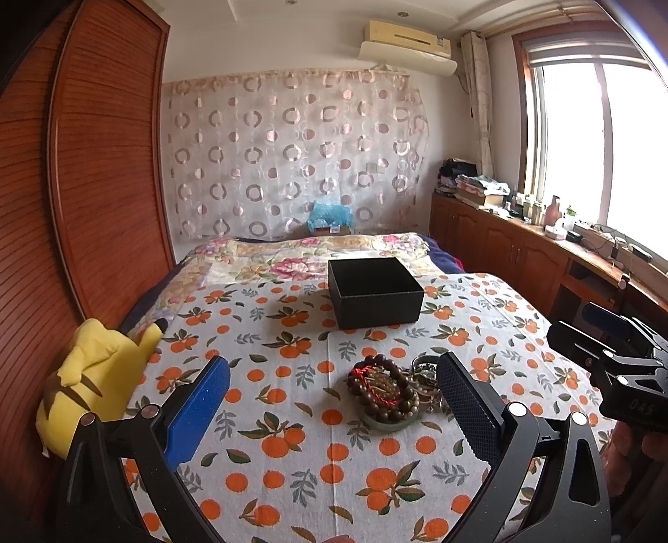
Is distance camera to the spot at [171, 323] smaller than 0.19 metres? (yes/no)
no
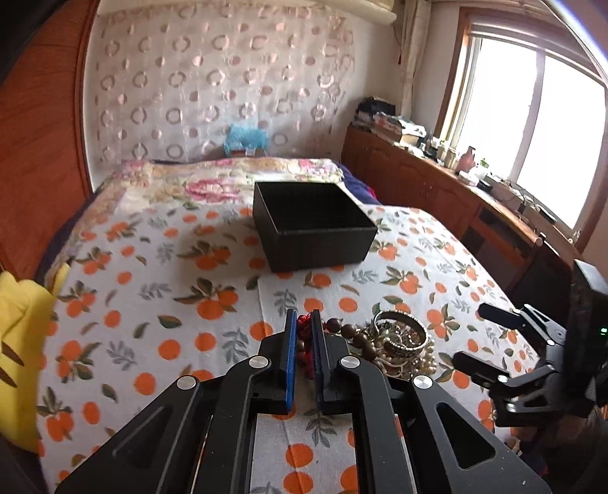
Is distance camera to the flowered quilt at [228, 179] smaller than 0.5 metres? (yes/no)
no
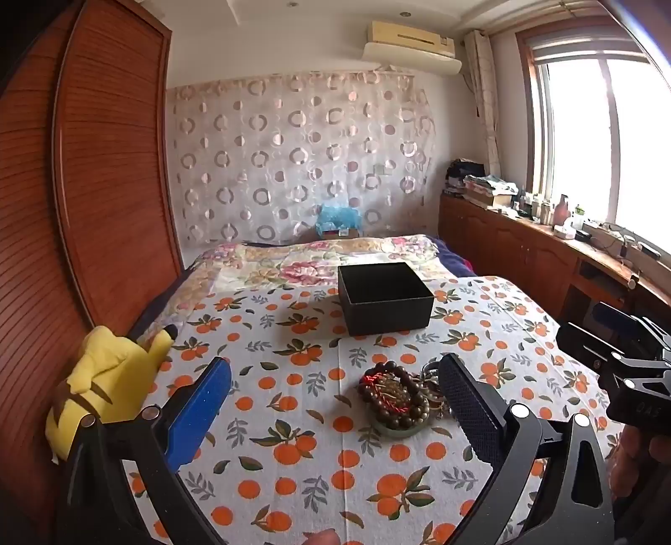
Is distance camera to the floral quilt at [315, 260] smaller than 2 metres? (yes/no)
yes
